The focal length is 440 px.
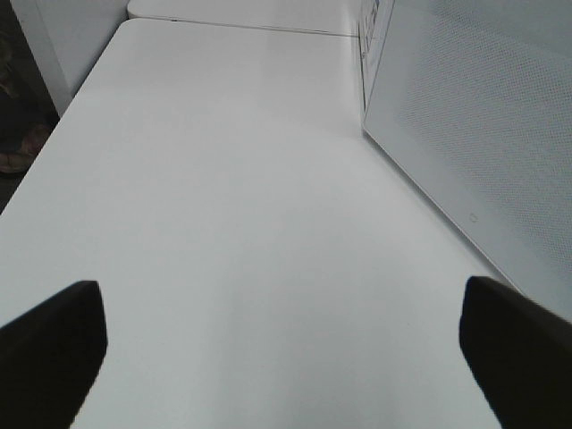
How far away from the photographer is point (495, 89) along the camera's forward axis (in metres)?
0.35

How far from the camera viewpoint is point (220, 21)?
71.6cm

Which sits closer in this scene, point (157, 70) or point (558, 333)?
point (558, 333)

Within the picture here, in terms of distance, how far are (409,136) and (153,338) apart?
12.45 inches

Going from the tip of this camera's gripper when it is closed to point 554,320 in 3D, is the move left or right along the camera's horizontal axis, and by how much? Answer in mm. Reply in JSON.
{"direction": "right", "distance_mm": 56}

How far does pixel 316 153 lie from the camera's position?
20.02 inches

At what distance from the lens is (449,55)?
0.39 metres

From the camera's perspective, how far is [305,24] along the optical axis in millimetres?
721

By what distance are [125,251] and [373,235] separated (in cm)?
23.5

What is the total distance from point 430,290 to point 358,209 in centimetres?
10.6

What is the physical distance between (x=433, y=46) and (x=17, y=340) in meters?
0.41

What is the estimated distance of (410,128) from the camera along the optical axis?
0.46 metres

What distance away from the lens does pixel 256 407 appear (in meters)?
0.32

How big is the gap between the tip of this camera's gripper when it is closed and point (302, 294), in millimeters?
271

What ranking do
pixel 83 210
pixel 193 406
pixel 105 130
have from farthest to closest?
pixel 105 130
pixel 83 210
pixel 193 406

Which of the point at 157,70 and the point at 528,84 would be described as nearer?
the point at 528,84

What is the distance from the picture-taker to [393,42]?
17.32 inches

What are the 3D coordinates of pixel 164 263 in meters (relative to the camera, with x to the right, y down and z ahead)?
(-0.109, 0.062, 0.402)

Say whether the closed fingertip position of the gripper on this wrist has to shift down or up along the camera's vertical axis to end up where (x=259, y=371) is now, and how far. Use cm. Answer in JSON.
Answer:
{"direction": "down", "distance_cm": 10.4}

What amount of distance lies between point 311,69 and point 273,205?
25.9 cm

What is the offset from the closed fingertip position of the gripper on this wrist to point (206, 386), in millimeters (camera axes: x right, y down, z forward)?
(-58, 111, 210)

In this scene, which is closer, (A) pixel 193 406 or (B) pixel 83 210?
(A) pixel 193 406

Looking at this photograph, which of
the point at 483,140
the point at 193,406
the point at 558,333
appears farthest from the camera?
the point at 483,140

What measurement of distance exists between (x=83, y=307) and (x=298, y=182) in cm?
37.6

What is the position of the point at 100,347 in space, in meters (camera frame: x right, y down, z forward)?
(-0.048, 0.040, 0.117)

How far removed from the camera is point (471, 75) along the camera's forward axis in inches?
14.70

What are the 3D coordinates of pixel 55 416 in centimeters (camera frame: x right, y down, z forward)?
(-4.9, 4.8, 9.6)
